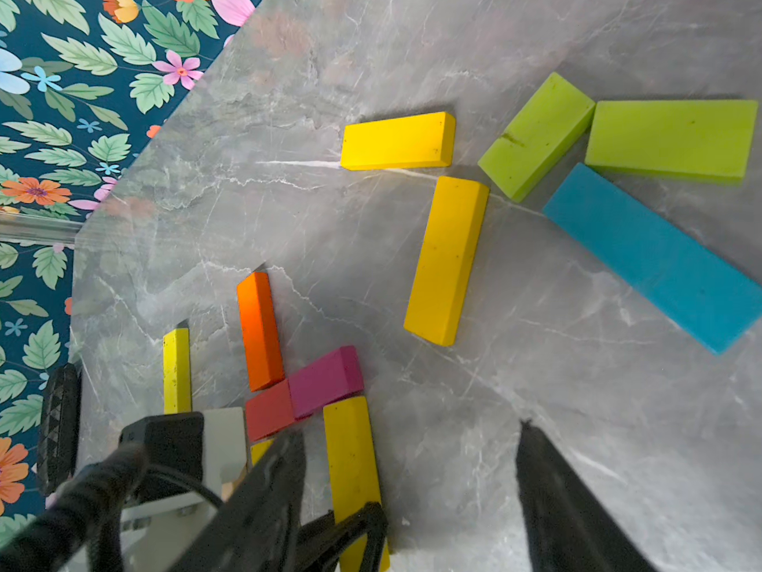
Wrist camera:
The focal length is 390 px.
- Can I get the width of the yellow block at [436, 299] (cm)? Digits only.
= 3.1
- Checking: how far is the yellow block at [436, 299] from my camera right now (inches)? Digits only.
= 8.9
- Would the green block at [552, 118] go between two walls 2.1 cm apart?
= no
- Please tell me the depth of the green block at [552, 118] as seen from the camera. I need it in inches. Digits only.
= 8.0
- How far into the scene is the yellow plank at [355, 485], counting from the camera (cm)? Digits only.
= 24.1
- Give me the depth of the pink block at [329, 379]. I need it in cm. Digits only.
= 26.9
